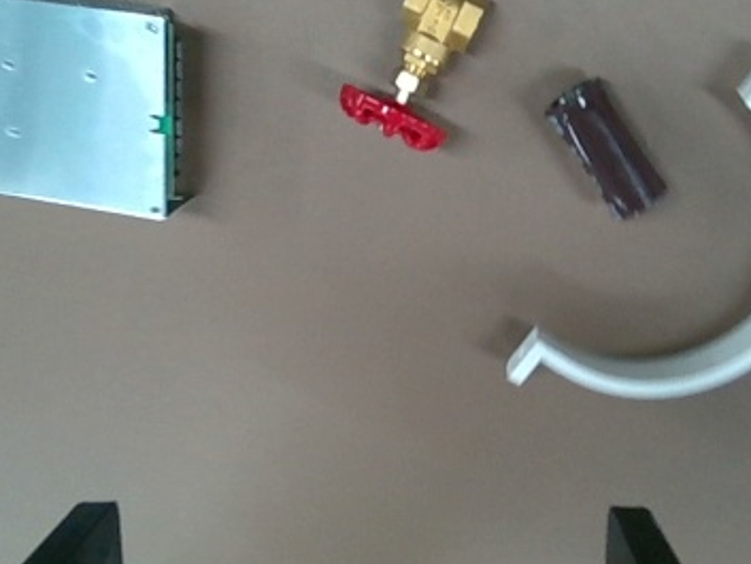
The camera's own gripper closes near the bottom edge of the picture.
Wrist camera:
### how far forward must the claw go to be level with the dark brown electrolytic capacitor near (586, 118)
~217 millimeters

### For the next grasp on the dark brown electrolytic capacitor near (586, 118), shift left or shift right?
right

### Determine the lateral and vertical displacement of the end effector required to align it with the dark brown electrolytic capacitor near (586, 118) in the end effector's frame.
87 millimeters right and 98 millimeters up

